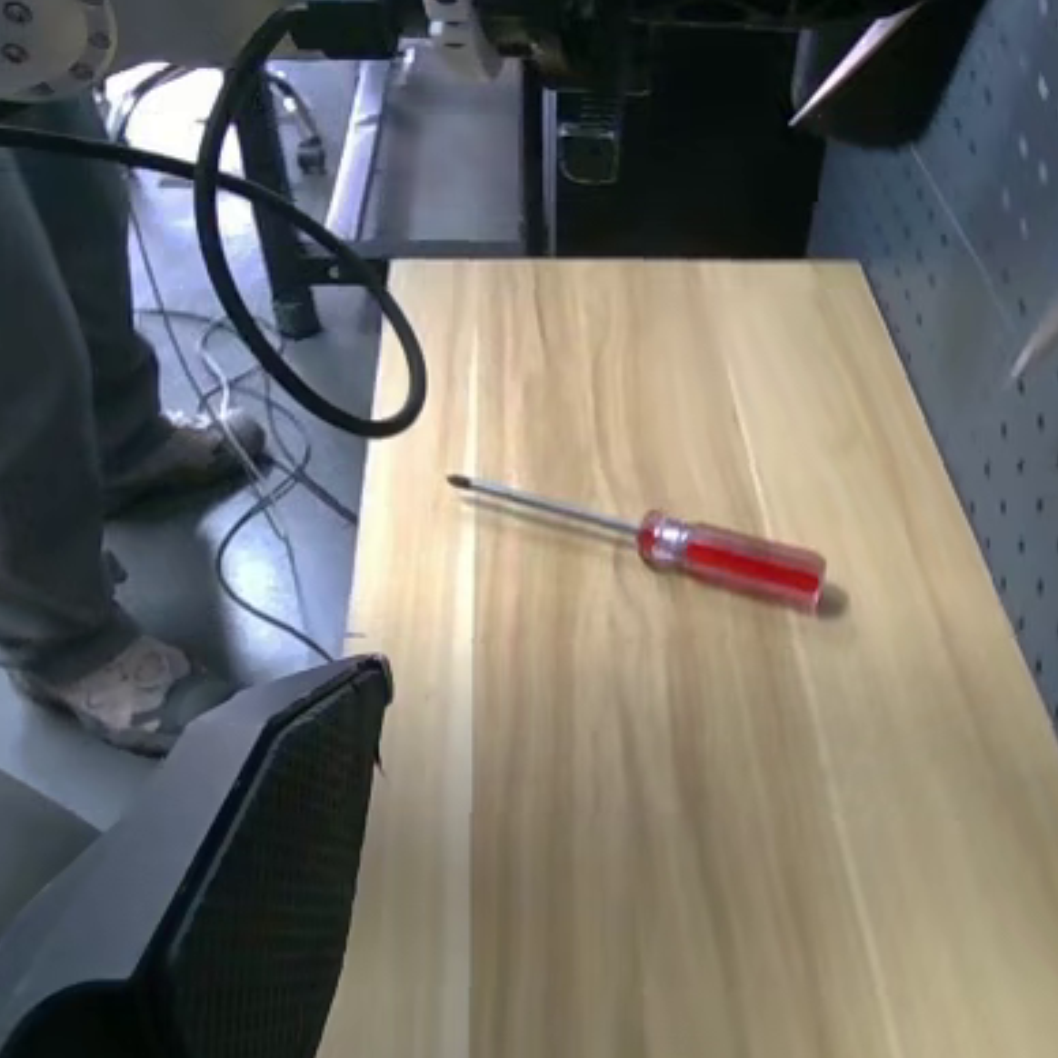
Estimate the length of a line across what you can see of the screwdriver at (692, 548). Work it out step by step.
Actual size ≈ 18.4 cm
Endpoints: (448, 478), (825, 587)
Size in pixels = sqrt((825 - 448)^2 + (587 - 478)^2) = 392 px
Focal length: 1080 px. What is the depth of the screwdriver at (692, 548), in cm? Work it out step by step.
Distance from the camera = focal length * actual size / size in pixels = 1080 * 18.4 / 392 = 50.7 cm
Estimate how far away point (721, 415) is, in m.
0.568
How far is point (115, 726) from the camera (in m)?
1.150
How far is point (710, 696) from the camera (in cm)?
43.9
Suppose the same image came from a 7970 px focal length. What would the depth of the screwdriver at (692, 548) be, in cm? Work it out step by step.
Distance from the camera = focal length * actual size / size in pixels = 7970 * 18.4 / 392 = 374.1 cm
